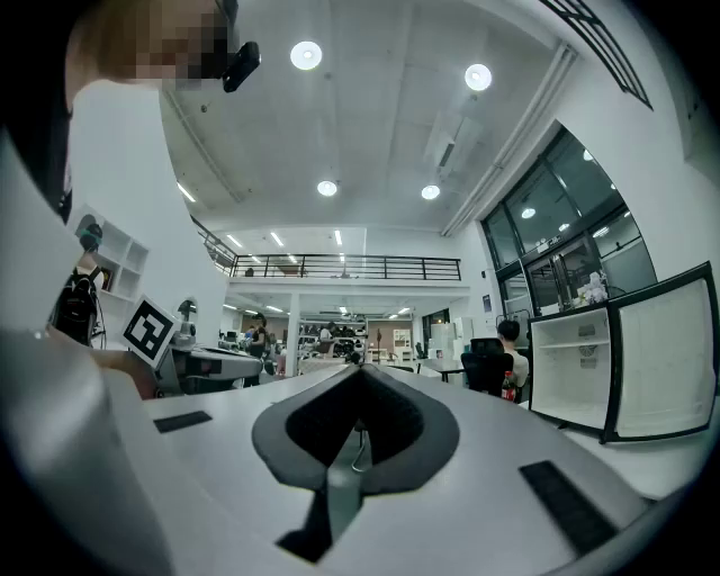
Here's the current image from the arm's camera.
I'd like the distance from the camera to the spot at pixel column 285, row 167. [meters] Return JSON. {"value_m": 3.68}
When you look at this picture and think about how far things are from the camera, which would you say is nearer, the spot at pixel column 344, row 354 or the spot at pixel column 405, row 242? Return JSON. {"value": "spot at pixel column 344, row 354"}
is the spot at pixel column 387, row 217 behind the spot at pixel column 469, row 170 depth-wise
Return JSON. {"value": true}
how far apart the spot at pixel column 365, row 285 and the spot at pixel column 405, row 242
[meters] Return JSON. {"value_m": 2.07}
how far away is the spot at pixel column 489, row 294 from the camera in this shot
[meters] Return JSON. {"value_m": 3.81}
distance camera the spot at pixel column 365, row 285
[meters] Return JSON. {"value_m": 4.71}
